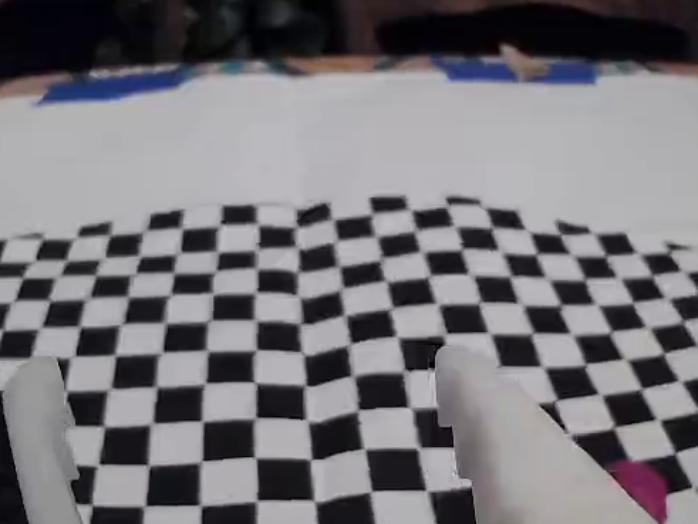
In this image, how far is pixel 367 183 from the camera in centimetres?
44.1

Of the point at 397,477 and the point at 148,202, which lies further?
the point at 148,202

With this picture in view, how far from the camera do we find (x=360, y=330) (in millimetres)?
335

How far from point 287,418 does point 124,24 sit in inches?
32.38

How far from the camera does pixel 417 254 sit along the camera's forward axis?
0.379 meters

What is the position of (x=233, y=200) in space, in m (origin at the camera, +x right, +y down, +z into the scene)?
(-0.064, -0.034, 0.429)

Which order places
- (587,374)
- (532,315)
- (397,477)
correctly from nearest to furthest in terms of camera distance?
(397,477) → (587,374) → (532,315)

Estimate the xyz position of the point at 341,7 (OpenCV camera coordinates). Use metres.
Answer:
(-0.007, -0.222, 0.655)

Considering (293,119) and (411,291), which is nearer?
(411,291)

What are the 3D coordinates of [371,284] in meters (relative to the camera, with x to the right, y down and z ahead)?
(0.010, 0.010, 0.362)

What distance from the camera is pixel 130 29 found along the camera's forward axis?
0.975 m

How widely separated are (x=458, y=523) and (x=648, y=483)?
0.067 meters

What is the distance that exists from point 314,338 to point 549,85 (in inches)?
13.39

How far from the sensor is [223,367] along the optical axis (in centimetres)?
31.6

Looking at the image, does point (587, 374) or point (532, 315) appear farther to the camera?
point (532, 315)

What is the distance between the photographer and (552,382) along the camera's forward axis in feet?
1.017

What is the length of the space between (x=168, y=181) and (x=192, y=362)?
164 millimetres

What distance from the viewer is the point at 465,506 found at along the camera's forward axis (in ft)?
0.844

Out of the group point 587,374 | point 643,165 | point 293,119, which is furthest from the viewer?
point 293,119

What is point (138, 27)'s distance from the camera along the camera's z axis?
97.6 centimetres

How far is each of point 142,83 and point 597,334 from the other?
0.404 m

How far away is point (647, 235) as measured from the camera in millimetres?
405

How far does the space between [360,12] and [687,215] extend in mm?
356
